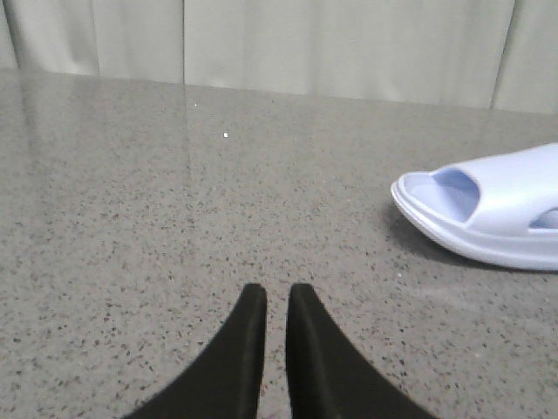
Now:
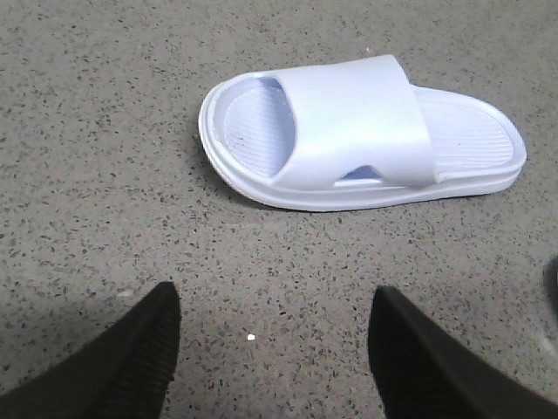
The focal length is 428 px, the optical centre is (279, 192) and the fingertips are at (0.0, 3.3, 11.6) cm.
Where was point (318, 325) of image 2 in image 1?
[553, 356]
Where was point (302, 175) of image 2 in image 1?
[494, 219]
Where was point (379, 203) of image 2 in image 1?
out of view
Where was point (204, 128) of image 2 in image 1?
[397, 193]
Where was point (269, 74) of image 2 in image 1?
[444, 170]
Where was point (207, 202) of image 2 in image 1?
[405, 257]
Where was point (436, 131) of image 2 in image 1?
out of view
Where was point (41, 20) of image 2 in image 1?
[268, 165]
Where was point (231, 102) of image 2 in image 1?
[414, 186]
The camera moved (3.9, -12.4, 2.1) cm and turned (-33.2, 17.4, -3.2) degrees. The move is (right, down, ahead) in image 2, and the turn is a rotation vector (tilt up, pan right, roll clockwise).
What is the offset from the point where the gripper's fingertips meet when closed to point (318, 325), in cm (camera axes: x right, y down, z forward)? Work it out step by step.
In image 1: (553, 356)
Lens distortion: small
With the camera's turn undone = (553, 356) rotated by (33.2, -17.4, 3.2) degrees = (384, 103)
Shift in y = 103 - 325 = -222 px
Pixels from centre = 103 - 192 = -89 px
Depth = (focal length · move down - pixels from centre · move ahead) / shift = (428 · (-12.4) - (-89) · 2.1) / (-222) = (-5307.2 - (-186.9)) / (-222) = -5120.3 / (-222) = 23.1 cm
Right of the camera = (x - centre x) · depth / focal length = (318 - 279) · 23.1 / 428 = 2.1 cm
Down from the camera = (y - centre y) · depth / focal length = (325 - 192) · 23.1 / 428 = 7.2 cm
From the fingertips = (right, down, depth) - fingertips = (2.1, 7.2, 23.1) - (0.0, 3.3, 11.6) = (2.1, 3.9, 11.5) cm
If I closed now, would that point be between the fingertips? no
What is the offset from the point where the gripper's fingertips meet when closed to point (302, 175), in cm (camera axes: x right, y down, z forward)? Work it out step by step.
In image 1: (494, 219)
Lens distortion: small
With the camera's turn undone = (494, 219) rotated by (33.2, -17.4, 3.2) degrees = (368, -32)
Shift in y = -32 - 175 = -207 px
Pixels from centre = -32 - 192 = -224 px
Depth = (focal length · move down - pixels from centre · move ahead) / shift = (428 · (-12.4) - (-224) · 2.1) / (-207) = (-5307.2 - (-470.4)) / (-207) = -4836.8 / (-207) = 23.4 cm
Right of the camera = (x - centre x) · depth / focal length = (302 - 279) · 23.4 / 428 = 1.3 cm
Down from the camera = (y - centre y) · depth / focal length = (175 - 192) · 23.4 / 428 = -0.9 cm
From the fingertips = (right, down, depth) - fingertips = (1.3, -0.9, 23.4) - (0.0, 3.3, 11.6) = (1.3, -4.2, 11.8) cm
If I closed now, would that point be between the fingertips? no
